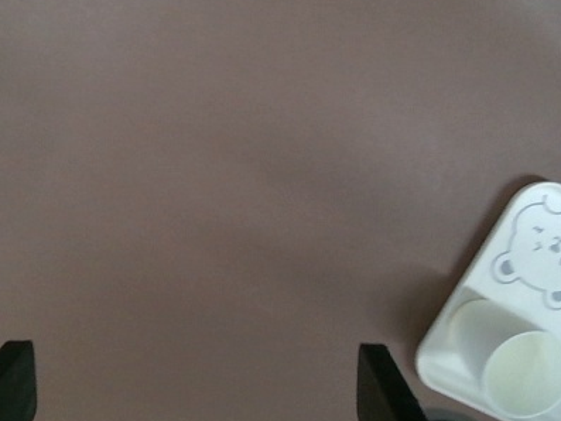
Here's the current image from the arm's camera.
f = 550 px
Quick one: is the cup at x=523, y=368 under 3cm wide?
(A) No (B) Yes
(A) No
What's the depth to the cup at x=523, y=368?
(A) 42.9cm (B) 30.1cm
(A) 42.9cm
